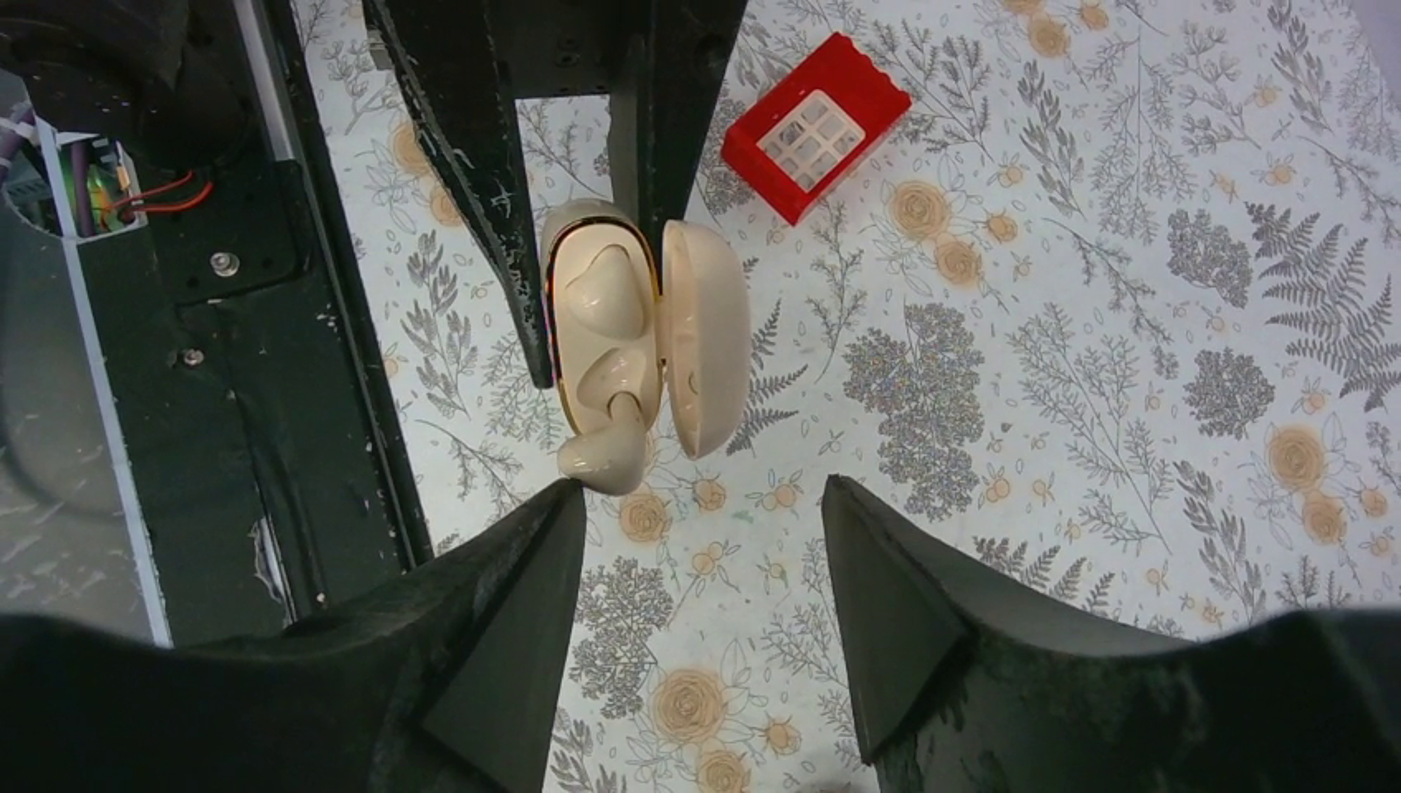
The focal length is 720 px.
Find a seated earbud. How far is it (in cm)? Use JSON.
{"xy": [600, 455], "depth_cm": 14.7}
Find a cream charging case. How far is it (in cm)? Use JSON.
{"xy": [650, 334], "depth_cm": 15.4}
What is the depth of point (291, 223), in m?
0.403
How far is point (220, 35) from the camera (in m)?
0.411
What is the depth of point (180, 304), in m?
0.390
